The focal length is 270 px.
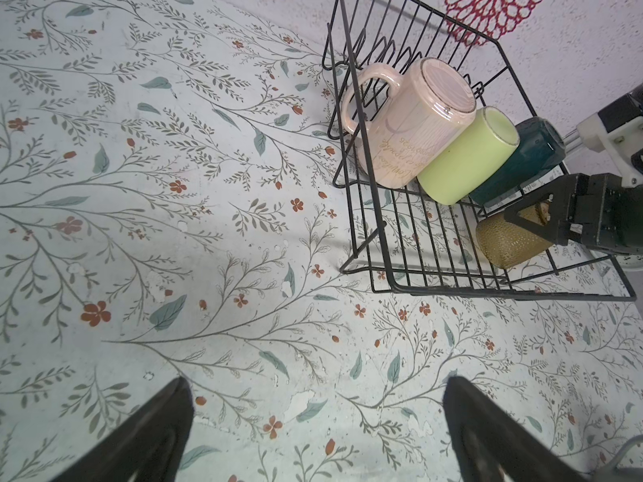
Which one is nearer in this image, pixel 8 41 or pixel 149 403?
pixel 149 403

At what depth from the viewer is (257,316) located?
0.26m

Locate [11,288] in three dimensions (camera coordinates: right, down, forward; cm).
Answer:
(-22.8, 3.3, 19.8)

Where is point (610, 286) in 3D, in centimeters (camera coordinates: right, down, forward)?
(57.0, 8.3, 53.4)

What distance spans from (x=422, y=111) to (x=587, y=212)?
0.602 feet

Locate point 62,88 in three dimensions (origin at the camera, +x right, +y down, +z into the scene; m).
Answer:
(-0.262, -0.145, 0.271)

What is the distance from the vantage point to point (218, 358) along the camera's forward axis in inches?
9.11

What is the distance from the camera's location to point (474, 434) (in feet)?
0.26

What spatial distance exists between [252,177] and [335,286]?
5.98 inches

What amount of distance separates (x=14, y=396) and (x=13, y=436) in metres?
0.02

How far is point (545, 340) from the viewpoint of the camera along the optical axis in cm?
39.8

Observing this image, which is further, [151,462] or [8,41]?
[8,41]

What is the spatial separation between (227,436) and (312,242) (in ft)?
0.60

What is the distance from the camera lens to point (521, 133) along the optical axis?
352mm

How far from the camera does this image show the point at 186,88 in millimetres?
329

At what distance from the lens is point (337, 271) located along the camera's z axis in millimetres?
309

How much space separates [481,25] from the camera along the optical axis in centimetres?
50.0

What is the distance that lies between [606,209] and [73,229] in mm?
477

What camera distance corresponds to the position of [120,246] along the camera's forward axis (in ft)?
0.77

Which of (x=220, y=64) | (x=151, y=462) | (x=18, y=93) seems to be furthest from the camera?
(x=220, y=64)

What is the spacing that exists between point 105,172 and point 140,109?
8.3 centimetres

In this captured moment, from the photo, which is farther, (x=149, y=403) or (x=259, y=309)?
(x=259, y=309)

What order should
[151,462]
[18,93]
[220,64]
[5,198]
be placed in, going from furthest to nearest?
[220,64] > [18,93] > [5,198] > [151,462]
